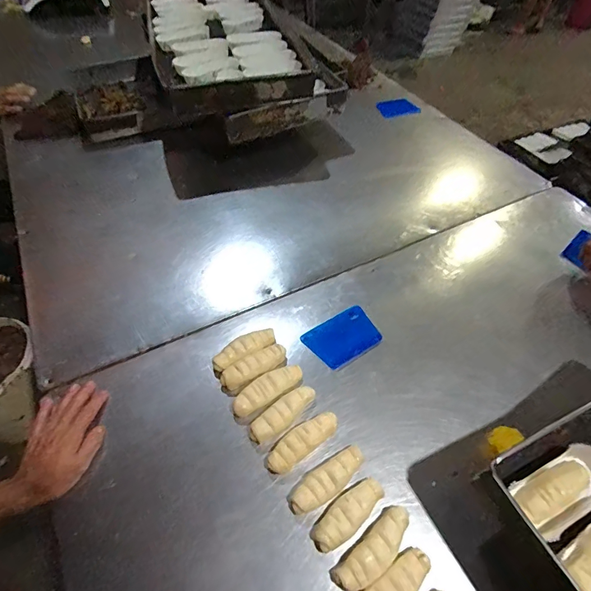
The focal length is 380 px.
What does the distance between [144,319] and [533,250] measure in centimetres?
84.5

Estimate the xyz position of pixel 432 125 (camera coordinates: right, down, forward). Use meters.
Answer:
(0.439, -0.548, 1.222)

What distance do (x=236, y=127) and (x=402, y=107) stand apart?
24.42 inches

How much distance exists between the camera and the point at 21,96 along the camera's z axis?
125.2cm

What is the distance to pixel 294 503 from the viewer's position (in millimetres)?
511

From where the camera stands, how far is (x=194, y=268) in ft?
2.617

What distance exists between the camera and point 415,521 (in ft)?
1.705

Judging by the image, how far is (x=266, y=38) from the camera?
1.079 m

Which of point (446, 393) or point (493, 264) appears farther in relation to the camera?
point (493, 264)

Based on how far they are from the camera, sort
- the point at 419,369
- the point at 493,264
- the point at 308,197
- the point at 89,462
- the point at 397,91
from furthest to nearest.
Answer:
the point at 397,91 → the point at 308,197 → the point at 493,264 → the point at 419,369 → the point at 89,462

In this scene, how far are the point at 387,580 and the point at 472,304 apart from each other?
1.675 ft

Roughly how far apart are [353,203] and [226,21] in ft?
2.454

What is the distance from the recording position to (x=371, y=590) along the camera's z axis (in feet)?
1.492

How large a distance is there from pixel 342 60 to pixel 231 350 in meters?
1.244

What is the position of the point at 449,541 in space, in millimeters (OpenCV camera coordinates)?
(210, 337, 519)

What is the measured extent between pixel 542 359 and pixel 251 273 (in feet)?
1.879

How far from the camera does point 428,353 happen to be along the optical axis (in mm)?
692

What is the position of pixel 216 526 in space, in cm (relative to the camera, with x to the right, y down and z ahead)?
(-10.6, 31.1, 51.1)

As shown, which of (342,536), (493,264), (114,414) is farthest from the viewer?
(493,264)

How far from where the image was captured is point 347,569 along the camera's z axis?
0.469m

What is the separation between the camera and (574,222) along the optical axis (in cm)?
92.6

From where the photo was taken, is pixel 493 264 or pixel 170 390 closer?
pixel 170 390

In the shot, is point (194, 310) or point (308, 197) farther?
point (308, 197)
